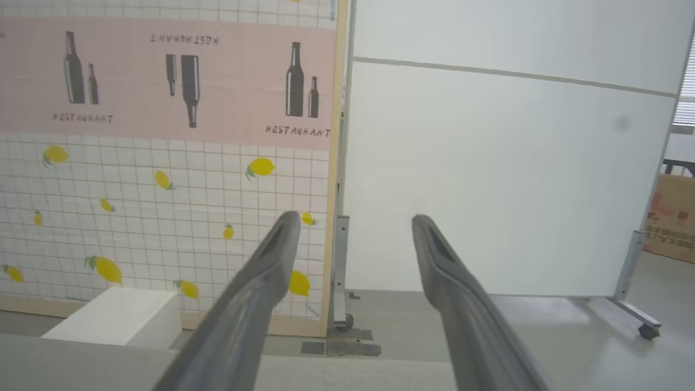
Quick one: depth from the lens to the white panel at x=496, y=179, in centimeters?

93.2 centimeters

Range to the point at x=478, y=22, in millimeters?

825 millimeters

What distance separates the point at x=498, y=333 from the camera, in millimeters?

63 millimeters

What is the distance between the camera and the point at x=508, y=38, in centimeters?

83.6 centimeters

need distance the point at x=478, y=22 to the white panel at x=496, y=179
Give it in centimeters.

48.1 centimeters

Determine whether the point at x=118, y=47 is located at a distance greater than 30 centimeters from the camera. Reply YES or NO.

YES

